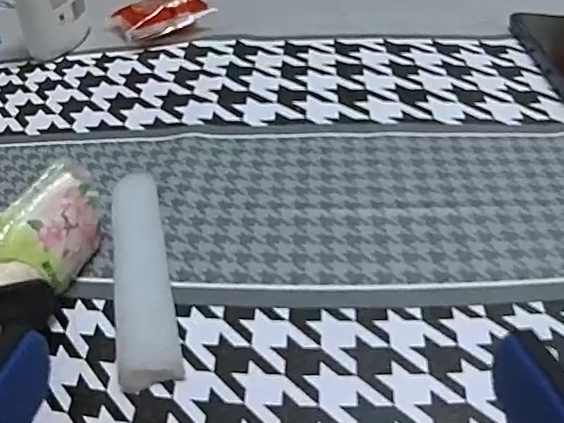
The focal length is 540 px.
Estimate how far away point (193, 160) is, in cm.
27.4
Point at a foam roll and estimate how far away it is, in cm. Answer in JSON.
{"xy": [145, 310], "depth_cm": 18.6}
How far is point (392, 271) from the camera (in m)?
0.205
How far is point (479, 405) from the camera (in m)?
0.154
